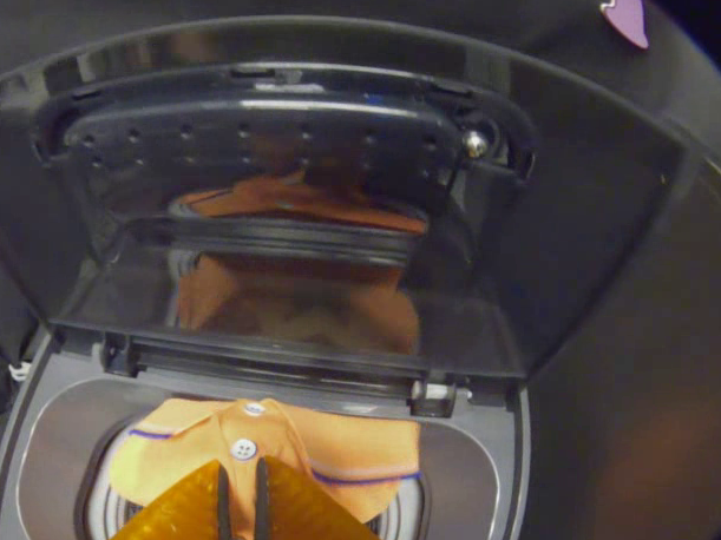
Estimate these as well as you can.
Give me the range from the camera to the point at (520, 405). Give it in metres. Roughly is fine. -> 0.23 m.
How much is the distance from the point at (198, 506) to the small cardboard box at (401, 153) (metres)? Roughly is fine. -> Small cardboard box not found.
Looking at this photo, what's the depth of the top-loading washing machine at (45, 473) (metres)? Roughly is fine. -> 0.16 m.
How far off is the point at (35, 508) from whoever took this picture (metres)? Roughly is fine. -> 0.13 m.
